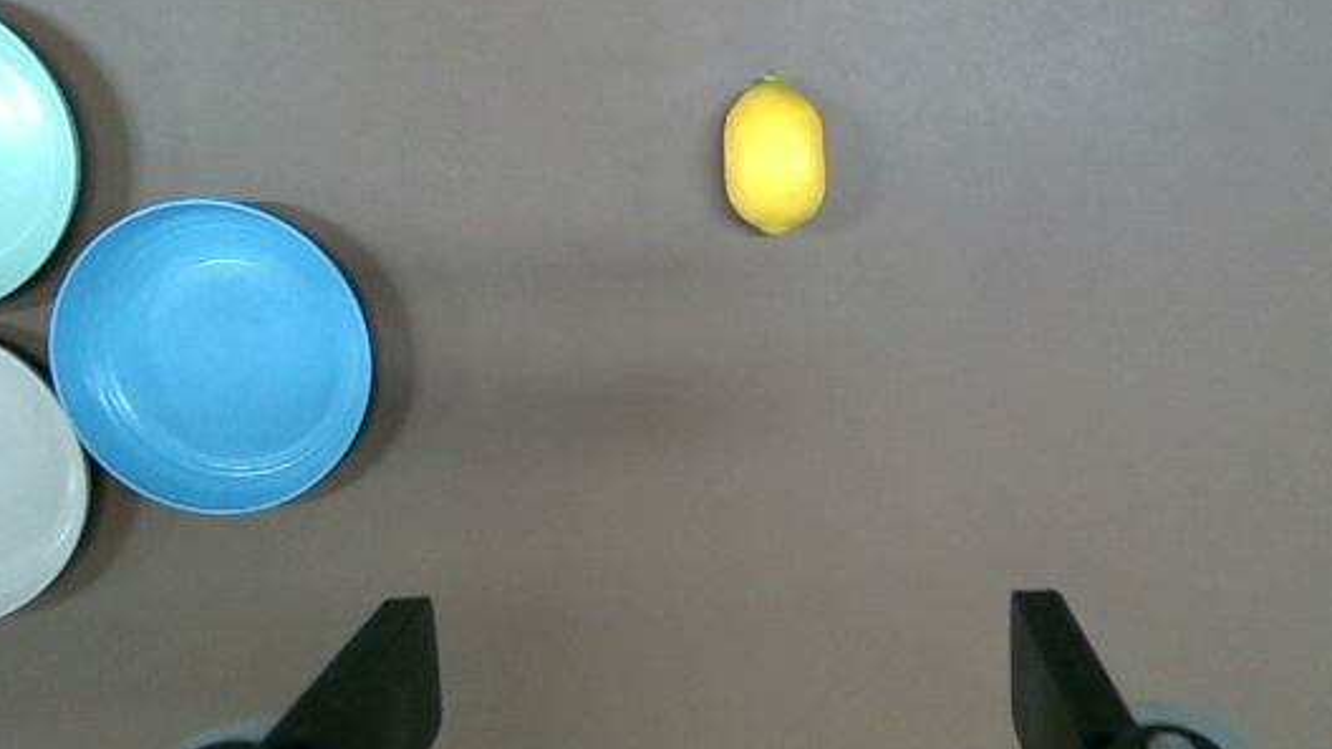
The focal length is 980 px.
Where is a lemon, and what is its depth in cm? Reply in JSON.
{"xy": [770, 127], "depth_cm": 54.5}
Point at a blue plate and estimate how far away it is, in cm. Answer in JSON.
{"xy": [210, 336], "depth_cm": 60.5}
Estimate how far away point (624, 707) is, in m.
0.647
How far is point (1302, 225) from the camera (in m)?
0.603
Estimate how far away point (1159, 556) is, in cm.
63.1
